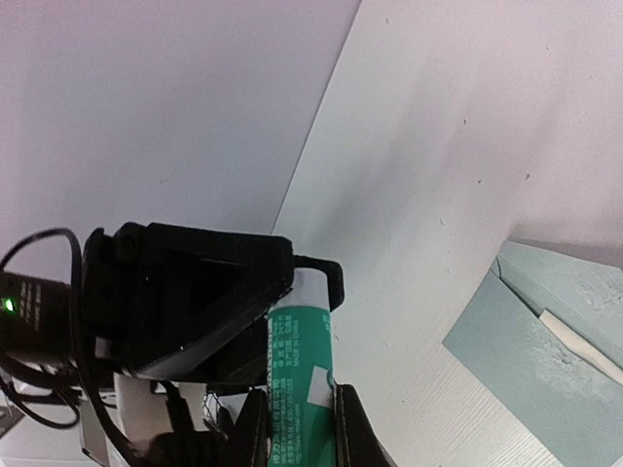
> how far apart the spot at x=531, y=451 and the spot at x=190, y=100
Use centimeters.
Somewhere around 61.6 centimeters.
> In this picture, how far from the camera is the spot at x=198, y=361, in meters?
About 0.116 meters from the camera.
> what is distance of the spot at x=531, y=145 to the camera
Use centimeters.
26.3 centimeters, roughly.
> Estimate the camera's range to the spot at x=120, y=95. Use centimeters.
The spot at x=120, y=95 sits about 40.9 centimeters away.
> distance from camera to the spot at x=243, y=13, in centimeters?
Roughly 43.1 centimeters from the viewpoint.
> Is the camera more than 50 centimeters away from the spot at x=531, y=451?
No.
